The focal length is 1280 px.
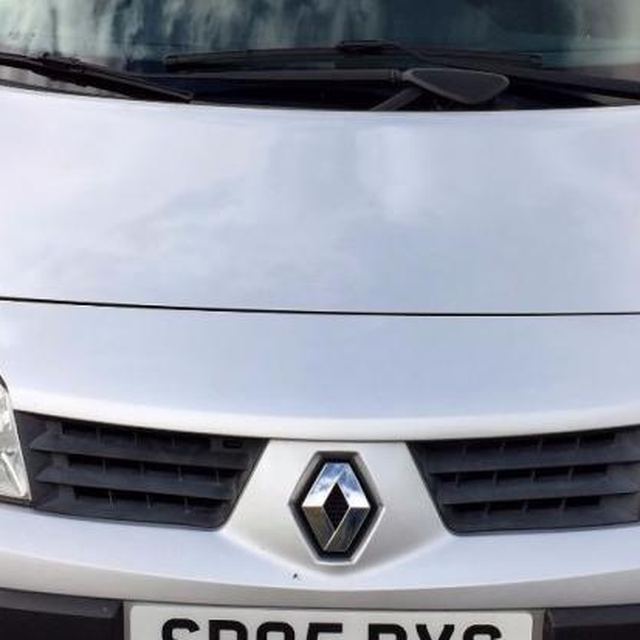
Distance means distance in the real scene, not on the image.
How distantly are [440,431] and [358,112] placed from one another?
76 centimetres

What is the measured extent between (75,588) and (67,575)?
0.06 ft

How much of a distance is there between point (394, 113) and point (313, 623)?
0.94 meters

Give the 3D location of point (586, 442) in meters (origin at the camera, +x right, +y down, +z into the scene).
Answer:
(0.36, 0.16, 1.72)

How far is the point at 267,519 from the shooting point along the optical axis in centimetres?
168

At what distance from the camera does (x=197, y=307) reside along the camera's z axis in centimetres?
182

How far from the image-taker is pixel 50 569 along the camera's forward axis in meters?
1.71

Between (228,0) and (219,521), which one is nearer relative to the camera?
(219,521)

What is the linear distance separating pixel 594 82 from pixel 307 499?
1069 mm

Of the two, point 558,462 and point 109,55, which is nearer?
point 558,462

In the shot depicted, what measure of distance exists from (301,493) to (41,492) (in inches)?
14.2

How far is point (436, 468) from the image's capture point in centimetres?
169

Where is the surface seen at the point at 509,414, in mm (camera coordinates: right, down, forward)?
(248, 123, 1685)

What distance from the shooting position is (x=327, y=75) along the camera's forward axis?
7.56 feet

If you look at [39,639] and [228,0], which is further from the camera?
[228,0]

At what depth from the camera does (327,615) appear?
5.48ft

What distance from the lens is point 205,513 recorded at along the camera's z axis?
1.71m

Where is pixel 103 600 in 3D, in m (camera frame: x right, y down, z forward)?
(-0.28, 0.36, 1.70)

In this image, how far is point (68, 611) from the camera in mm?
1706

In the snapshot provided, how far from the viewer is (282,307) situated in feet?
5.92

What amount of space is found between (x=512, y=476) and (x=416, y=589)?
20 cm
